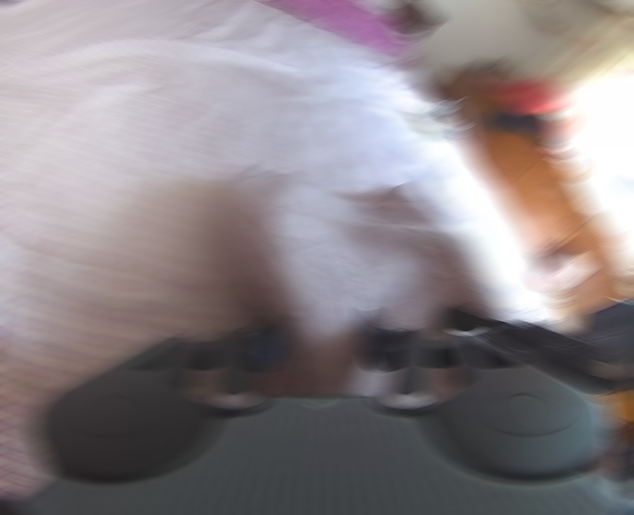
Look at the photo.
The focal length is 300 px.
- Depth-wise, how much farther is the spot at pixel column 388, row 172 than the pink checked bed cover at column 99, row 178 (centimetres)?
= 25.6
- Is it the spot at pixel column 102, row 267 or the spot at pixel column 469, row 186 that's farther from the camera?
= spot at pixel column 469, row 186
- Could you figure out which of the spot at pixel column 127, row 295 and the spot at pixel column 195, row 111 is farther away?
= spot at pixel column 195, row 111
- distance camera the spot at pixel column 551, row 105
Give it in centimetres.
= 141.8
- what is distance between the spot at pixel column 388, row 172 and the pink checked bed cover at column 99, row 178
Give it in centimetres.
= 37.0
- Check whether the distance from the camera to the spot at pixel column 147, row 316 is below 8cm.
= No.
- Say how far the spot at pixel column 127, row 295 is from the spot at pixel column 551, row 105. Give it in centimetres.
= 236.9
